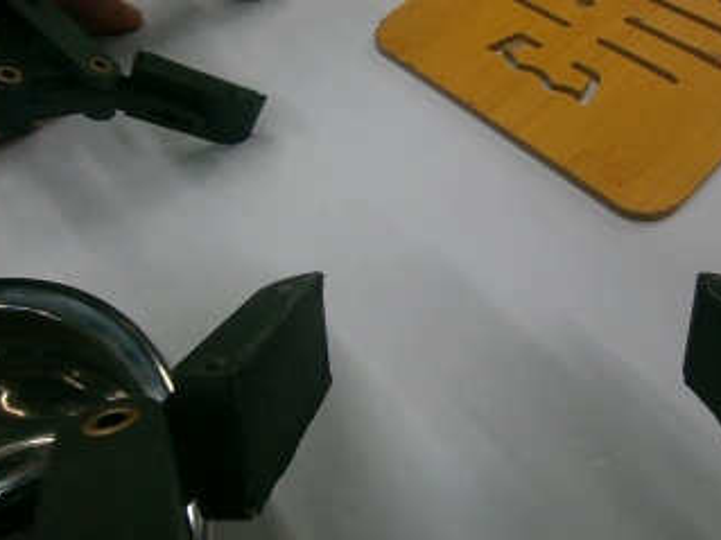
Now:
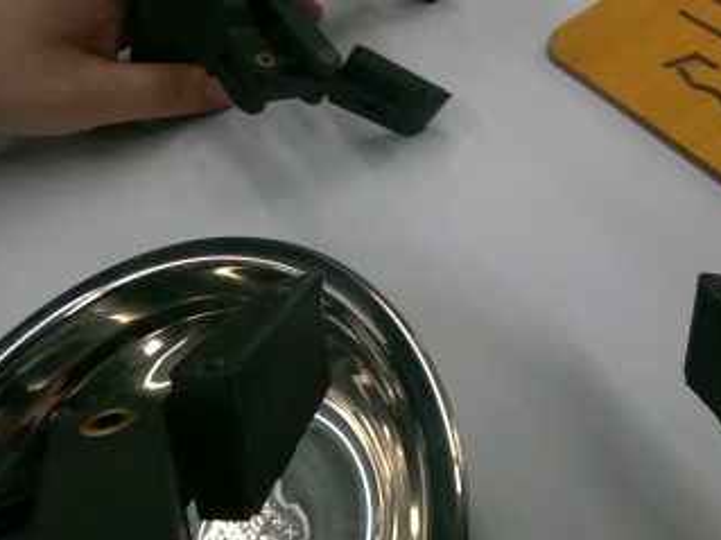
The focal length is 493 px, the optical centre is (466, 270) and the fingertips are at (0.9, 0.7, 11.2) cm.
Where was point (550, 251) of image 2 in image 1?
[378, 252]
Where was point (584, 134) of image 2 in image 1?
[412, 125]
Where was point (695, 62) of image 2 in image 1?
[518, 42]
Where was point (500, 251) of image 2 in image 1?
[327, 258]
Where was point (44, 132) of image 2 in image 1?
out of view
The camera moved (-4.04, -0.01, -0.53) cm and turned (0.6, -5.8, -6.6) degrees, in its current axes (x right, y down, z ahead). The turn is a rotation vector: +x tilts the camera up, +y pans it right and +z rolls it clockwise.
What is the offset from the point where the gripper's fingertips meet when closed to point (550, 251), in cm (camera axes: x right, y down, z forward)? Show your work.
Match in image 1: (378, 252)
Lens distortion: small
Corrected for the turn = (378, 252) rotated by (-0.6, 5.8, 6.6) degrees = (431, 250)
Shift in x = 431 - 550 = -119 px
Pixels from centre = 431 - 466 = -35 px
Depth = (focal length * move right - pixels from centre * move ahead) / shift = (493 * (-4.04) - (-35) * (-0.53)) / (-119) = (-1991.72 - 18.55) / (-119) = -2010.27 / (-119) = 16.9 cm
Right of the camera = (x - centre x) * depth / focal length = (550 - 466) * 16.9 / 493 = 2.9 cm
Down from the camera = (y - centre y) * depth / focal length = (251 - 270) * 16.9 / 493 = -0.7 cm
From the fingertips = (right, down, depth) - fingertips = (2.9, -0.7, 16.9) - (0.9, 0.7, 11.2) = (2.0, -1.4, 5.7) cm
Between the fingers? no
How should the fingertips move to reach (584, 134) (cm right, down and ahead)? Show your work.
Match in image 1: (412, 125)
Lens distortion: small
Corrected for the turn = (412, 125) rotated by (-0.6, 5.8, 6.6) degrees = (479, 129)
Shift in x = 479 - 584 = -105 px
Pixels from centre = 479 - 466 = 13 px
Depth = (focal length * move right - pixels from centre * move ahead) / shift = (493 * (-4.04) - 13 * (-0.53)) / (-105) = (-1991.72 - (-6.89)) / (-105) = -1984.83 / (-105) = 18.9 cm
Right of the camera = (x - centre x) * depth / focal length = (584 - 466) * 18.9 / 493 = 4.5 cm
Down from the camera = (y - centre y) * depth / focal length = (134 - 270) * 18.9 / 493 = -5.2 cm
From the fingertips = (right, down, depth) - fingertips = (4.5, -5.2, 18.9) - (0.9, 0.7, 11.2) = (3.6, -5.9, 7.7) cm
Between the fingers? no
